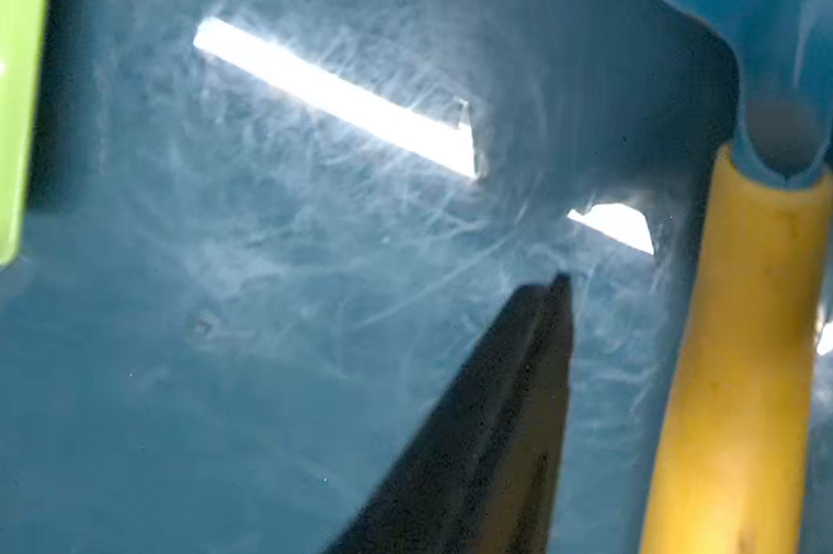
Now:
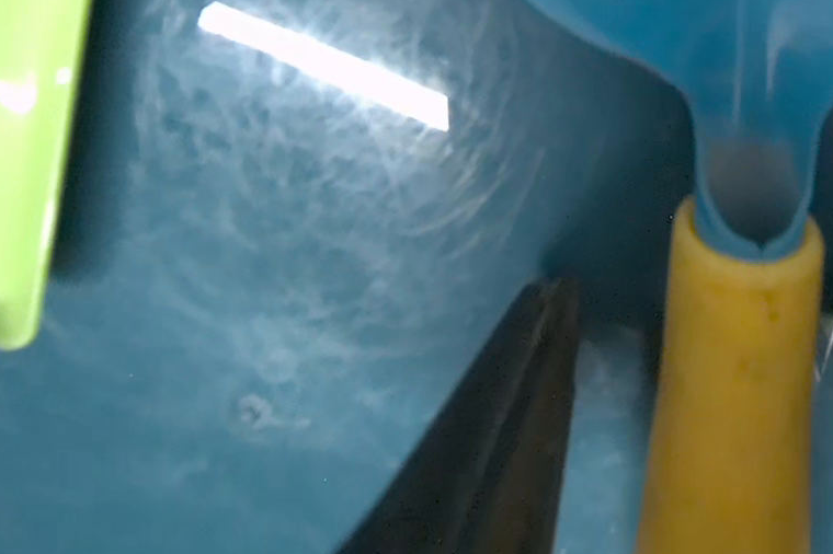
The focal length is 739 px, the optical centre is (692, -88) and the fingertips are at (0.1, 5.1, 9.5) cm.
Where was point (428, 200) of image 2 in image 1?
[344, 133]
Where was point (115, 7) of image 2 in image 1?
out of view
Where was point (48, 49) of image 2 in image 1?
[17, 16]
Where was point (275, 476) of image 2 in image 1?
[227, 381]
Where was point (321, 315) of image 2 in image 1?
[259, 238]
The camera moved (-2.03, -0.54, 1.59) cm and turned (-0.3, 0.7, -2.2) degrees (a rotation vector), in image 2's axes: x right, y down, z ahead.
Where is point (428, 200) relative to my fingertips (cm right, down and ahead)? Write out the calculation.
Same point in image 1: (344, 133)
Lens distortion: small
Without the rotation = (344, 133) rotated by (0.3, -0.7, 2.2) degrees = (325, 116)
Parallax in x = 325 − 428 = -103 px
Pixels from centre = 325 − 692 = -367 px
Depth = (focal length × move right − pixels from centre × move ahead) / parallax = (739 × (-2.03) − (-367) × 1.59) / (-103) = (-1500.17 − (-583.53)) / (-103) = -916.64 / (-103) = 8.9 cm
Right of the camera ≈ -3.2 cm
Down from the camera ≈ 3.2 cm
From the fingertips = (right, down, depth) − fingertips = (-3.2, 3.2, 8.9) − (0.1, 5.1, 9.5) = (-3.3, -1.9, -0.6) cm
Is that point where the fingertips would close? no
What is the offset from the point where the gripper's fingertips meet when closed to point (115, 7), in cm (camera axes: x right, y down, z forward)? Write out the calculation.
Same point in image 1: out of view, so can't triangulate
Depth ≈ 8.4 cm
Right of the camera = (x − centre x) × depth / focal length = (115 − 692) × 8.4 / 739 = -6.6 cm
Down from the camera = (y − centre y) × depth / focal length = (7 − (-88)) × 8.4 / 739 = 1.1 cm
From the fingertips = (right, down, depth) − fingertips = (-6.6, 1.1, 8.4) − (0.1, 5.1, 9.5) = (-6.7, -4.0, -1.1) cm
Is that point where the fingertips would close? no
